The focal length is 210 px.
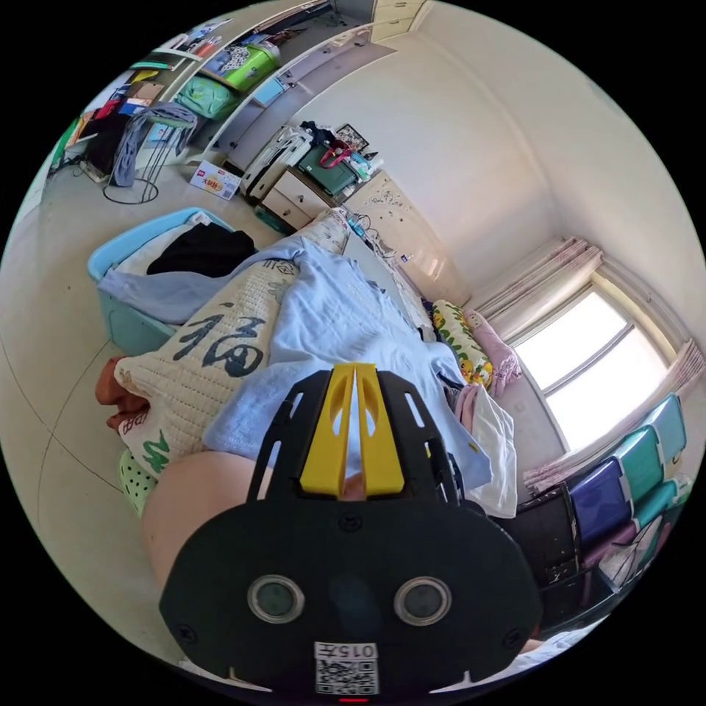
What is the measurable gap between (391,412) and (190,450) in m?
0.192

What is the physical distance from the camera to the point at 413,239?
2.015m

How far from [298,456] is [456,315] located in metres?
2.086

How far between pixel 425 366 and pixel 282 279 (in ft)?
1.692

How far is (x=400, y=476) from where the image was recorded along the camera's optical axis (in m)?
0.062

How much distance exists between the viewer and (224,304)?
22.6 centimetres

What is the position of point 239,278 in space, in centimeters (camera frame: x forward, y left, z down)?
(28.9, 18.8, -13.2)

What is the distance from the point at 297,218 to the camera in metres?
1.447

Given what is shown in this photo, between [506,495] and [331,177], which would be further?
[331,177]

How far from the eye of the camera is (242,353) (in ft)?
0.620

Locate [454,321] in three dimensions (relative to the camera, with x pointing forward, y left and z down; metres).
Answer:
(1.755, -0.910, -0.347)

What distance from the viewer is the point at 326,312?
1.124ft

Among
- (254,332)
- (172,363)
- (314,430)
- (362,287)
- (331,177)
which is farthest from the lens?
(331,177)

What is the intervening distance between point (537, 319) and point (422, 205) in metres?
1.825

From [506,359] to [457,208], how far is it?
67.18 inches

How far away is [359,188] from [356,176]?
9.18 inches

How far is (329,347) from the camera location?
0.284 metres

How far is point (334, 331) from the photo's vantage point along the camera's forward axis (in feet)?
1.071

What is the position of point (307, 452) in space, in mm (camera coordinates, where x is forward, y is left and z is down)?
(71, 18, 35)

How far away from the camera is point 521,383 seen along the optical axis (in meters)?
1.580

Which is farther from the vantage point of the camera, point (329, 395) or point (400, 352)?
point (400, 352)

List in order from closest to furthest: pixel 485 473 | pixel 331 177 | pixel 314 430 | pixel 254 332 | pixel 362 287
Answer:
pixel 314 430
pixel 254 332
pixel 485 473
pixel 362 287
pixel 331 177
